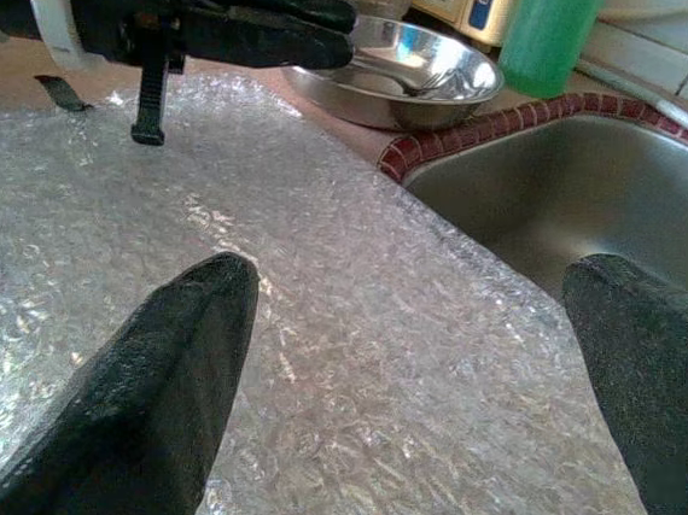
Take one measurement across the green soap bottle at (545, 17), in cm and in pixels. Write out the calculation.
True size ~ 6.0 cm
Edges: (517, 5), (587, 36)
Size in pixels = sqrt((587 - 517)**2 + (36 - 5)**2) = 77 px
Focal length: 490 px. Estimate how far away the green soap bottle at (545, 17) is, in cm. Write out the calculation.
Depth = focal length * true size / size in pixels = 490 * 6.0 / 77 = 38.2 cm
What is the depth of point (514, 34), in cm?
38.8
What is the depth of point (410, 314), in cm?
16.2
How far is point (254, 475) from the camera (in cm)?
11.4
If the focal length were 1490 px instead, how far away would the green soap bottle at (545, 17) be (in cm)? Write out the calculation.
Depth = focal length * true size / size in pixels = 1490 * 6.0 / 77 = 116.1 cm
